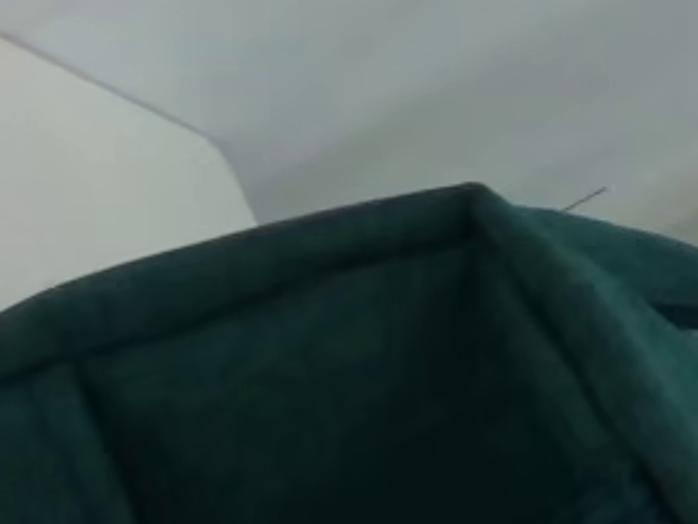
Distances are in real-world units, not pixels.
The spot at pixel x=551, y=63 is how far from the spot at pixel x=138, y=86? Answer in a sentence.
In the real scene, the spot at pixel x=138, y=86 and the spot at pixel x=551, y=63 are separated by 29.1 cm, point to point.
how far the spot at pixel x=180, y=162 from the spot at pixel x=29, y=258
Answer in a sentence.
The distance separating the spot at pixel x=180, y=162 and the spot at pixel x=29, y=258 is roughly 22.4 cm.
Which is nearer in depth, the spot at pixel x=29, y=258 or the spot at pixel x=551, y=63? Answer in a sentence.
Between the spot at pixel x=551, y=63 and the spot at pixel x=29, y=258, the nearer to the camera turns out to be the spot at pixel x=29, y=258.
How far is the spot at pixel x=180, y=162 beyond the spot at pixel x=29, y=167 as seen from the camera? Answer in a sentence.
The spot at pixel x=180, y=162 is farther from the camera than the spot at pixel x=29, y=167 by 17.5 cm.
I need the depth offset of the spot at pixel x=372, y=97 relative to the spot at pixel x=169, y=24, please. Answer in a sentence.
Relative to the camera, the spot at pixel x=372, y=97 is deeper than the spot at pixel x=169, y=24 by 17.7 cm.
Taking 45 cm as the threshold, is the spot at pixel x=138, y=86 beyond it from the camera?
yes
If you measured straight from the spot at pixel x=372, y=97 to the spot at pixel x=169, y=24 with a ruler, what would you get? Answer in a sentence.
The Euclidean distance from the spot at pixel x=372, y=97 to the spot at pixel x=169, y=24 measures 19.8 cm.
